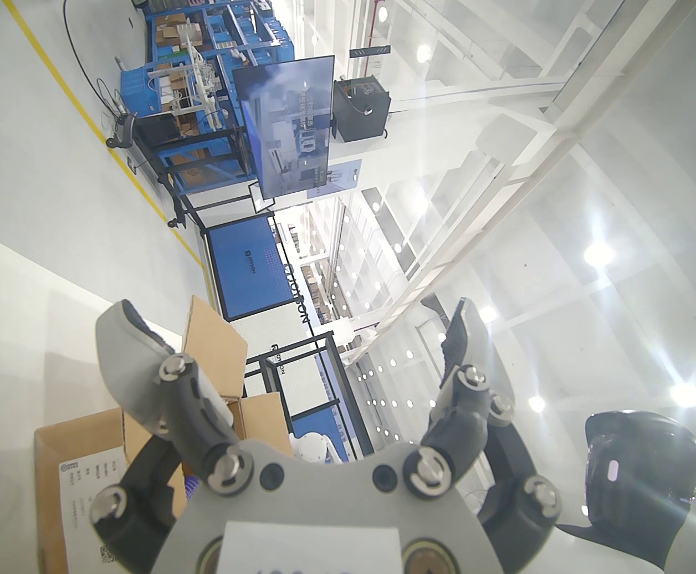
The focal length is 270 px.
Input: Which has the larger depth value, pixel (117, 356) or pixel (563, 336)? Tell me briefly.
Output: Looks like pixel (563, 336).
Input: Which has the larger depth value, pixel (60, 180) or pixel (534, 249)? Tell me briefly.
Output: Looks like pixel (534, 249).
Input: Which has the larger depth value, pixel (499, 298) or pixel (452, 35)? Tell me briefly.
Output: Looks like pixel (499, 298).
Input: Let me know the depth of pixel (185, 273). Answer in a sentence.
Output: Pixel (185, 273) sits about 8.8 feet away.
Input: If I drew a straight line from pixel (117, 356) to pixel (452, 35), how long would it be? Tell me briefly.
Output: Close to 14.0 feet.
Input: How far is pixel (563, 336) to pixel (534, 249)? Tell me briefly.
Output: Roughly 4.5 feet.
